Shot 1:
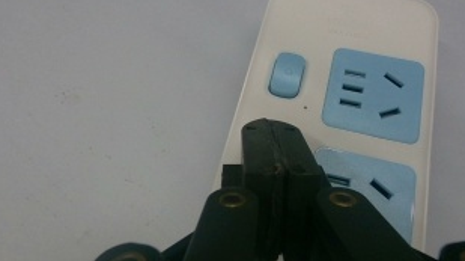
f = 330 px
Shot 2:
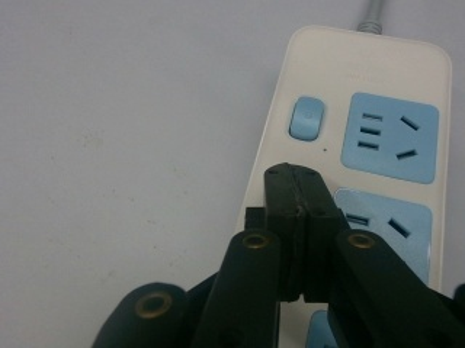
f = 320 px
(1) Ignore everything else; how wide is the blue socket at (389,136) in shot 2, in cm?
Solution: About 3.3 cm across.
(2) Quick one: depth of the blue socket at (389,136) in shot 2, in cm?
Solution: Depth: 11.9 cm.
